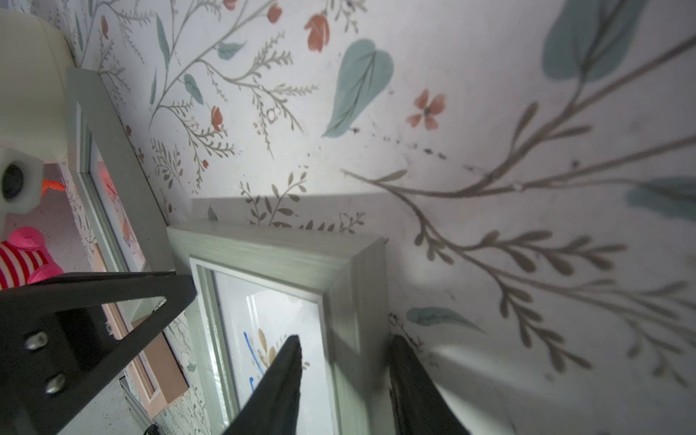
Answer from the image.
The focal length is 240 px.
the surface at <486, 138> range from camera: 66 mm
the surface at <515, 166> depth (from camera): 64 mm
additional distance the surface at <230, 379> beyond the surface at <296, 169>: 62 mm
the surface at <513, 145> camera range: 64 mm
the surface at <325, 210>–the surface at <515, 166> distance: 67 mm
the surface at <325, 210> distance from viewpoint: 104 mm
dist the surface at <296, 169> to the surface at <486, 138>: 73 mm
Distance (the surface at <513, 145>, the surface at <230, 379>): 205 mm
